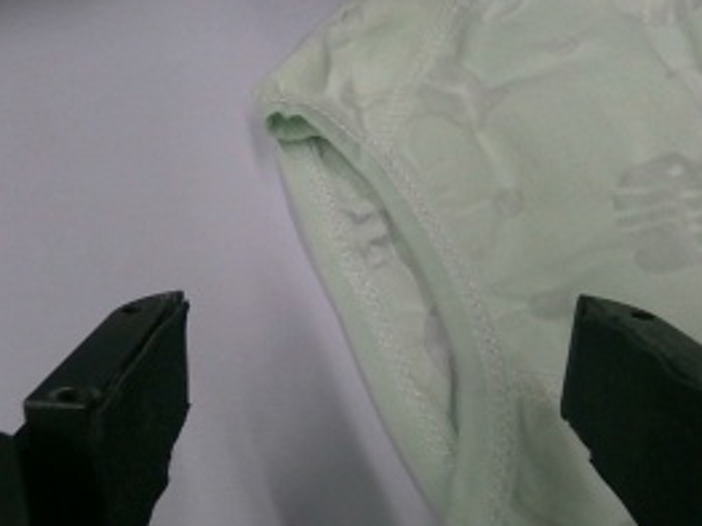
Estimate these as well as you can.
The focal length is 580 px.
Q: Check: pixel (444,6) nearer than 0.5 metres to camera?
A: yep
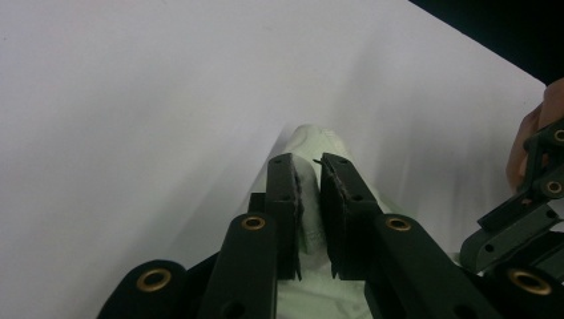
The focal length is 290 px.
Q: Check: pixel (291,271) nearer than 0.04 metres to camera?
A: nope
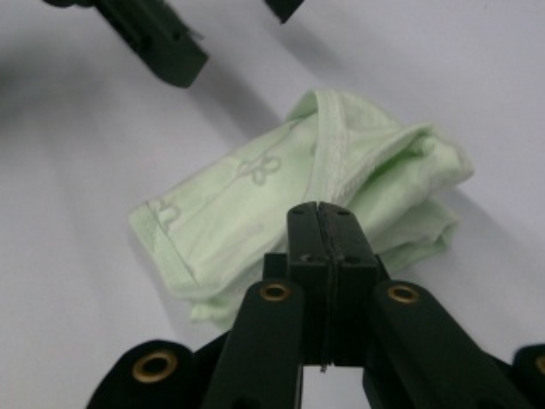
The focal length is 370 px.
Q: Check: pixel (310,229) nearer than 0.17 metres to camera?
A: yep
